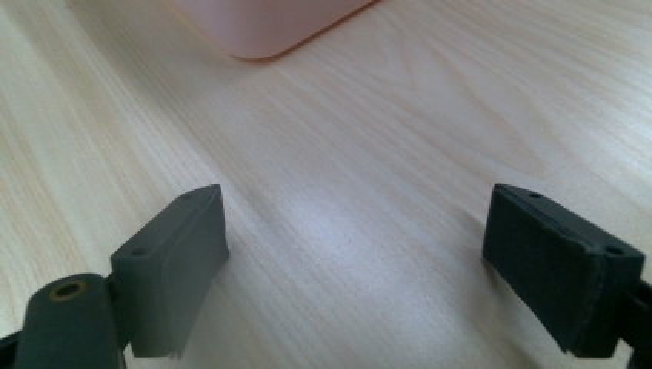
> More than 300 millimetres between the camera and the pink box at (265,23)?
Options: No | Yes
No
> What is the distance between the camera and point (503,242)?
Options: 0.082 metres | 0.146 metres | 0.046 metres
0.082 metres
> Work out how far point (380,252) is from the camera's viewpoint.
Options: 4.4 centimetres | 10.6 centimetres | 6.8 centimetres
10.6 centimetres
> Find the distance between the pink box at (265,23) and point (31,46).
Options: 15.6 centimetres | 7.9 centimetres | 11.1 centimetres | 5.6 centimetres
11.1 centimetres
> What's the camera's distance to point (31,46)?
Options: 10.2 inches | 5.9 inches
5.9 inches
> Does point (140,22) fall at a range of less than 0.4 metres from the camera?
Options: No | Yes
Yes
